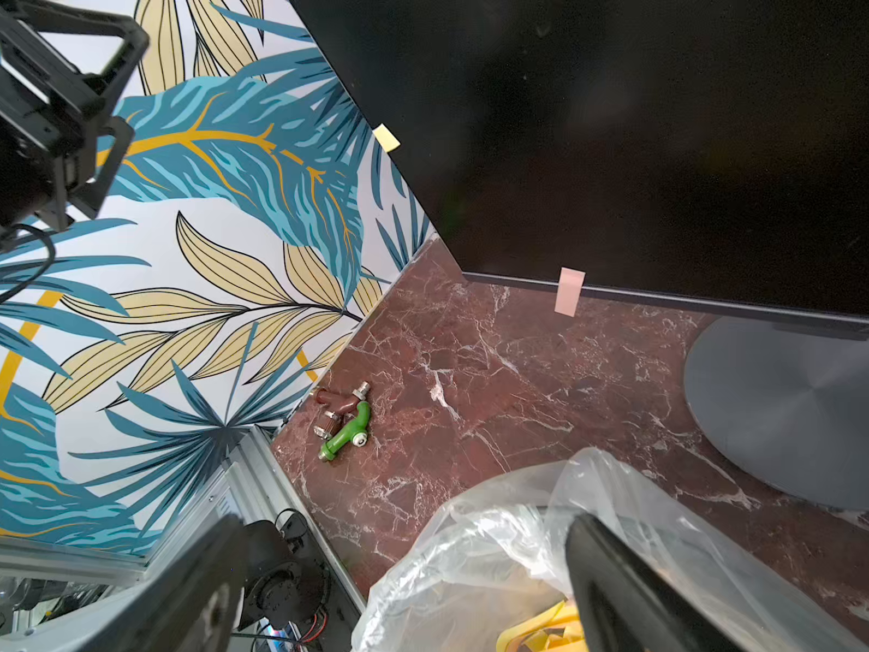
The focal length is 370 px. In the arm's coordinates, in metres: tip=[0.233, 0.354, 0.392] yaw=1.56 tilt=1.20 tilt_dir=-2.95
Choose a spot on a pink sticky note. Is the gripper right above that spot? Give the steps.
Pink sticky note: pixel (572, 278)
Going straight down, the gripper lands at: (581, 617)
Error right in the picture: about 0.075 m (as if seen from straight overhead; perspective puts the point's pixel left of the landing spot)
Error up in the picture: about 0.220 m
Picture right, in the arm's axes = (cos(yaw), sin(yaw)) = (cos(1.56), sin(1.56)) = (0.011, 1.000)
Picture up, in the arm's axes = (-sin(yaw), cos(yaw)) = (-1.000, 0.011)
Move = error right * picture right + error up * picture up = 0.075 * (0.011, 1.000) + 0.220 * (-1.000, 0.011) = (-0.219, 0.077) m
Target = tip + move = (0.233, 0.354) + (-0.219, 0.077) = (0.014, 0.431) m
Length of the move = sqrt((-0.219)^2 + 0.077^2) = 0.232 m
Lined up (within 0.02 m)? 0.232 >= 0.02, so no
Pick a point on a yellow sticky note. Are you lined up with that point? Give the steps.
Yellow sticky note: pixel (382, 135)
Going straight down, the gripper lands at: (581, 617)
Error right in the picture: about -0.031 m
Error up in the picture: about 0.261 m
Picture right, in the arm's axes = (cos(yaw), sin(yaw)) = (cos(1.56), sin(1.56)) = (0.011, 1.000)
Picture up, in the arm's axes = (-sin(yaw), cos(yaw)) = (-1.000, 0.011)
Move = error right * picture right + error up * picture up = -0.031 * (0.011, 1.000) + 0.261 * (-1.000, 0.011) = (-0.261, -0.028) m
Target = tip + move = (0.233, 0.354) + (-0.261, -0.028) = (-0.028, 0.326) m
Length of the move = sqrt((-0.261)^2 + (-0.028)^2) = 0.262 m
Lined up (within 0.02 m)? 0.262 >= 0.02, so no
